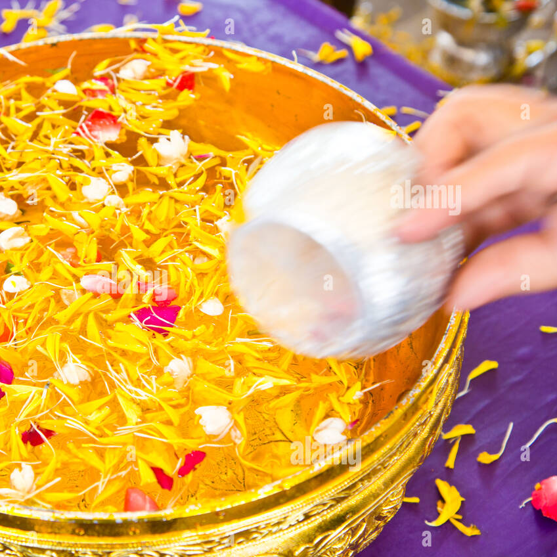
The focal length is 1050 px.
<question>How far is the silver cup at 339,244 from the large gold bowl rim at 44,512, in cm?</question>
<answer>14.1</answer>
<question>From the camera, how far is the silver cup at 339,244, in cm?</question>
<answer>36.7</answer>
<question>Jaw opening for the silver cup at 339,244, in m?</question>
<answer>0.086</answer>
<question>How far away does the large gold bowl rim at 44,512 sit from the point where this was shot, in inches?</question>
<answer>14.7</answer>
